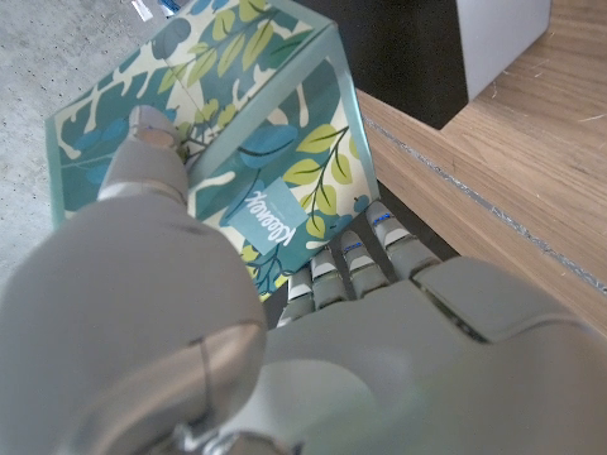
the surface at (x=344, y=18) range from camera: 17.0 centimetres
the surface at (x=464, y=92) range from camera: 15.4 centimetres
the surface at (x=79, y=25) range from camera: 76.9 centimetres
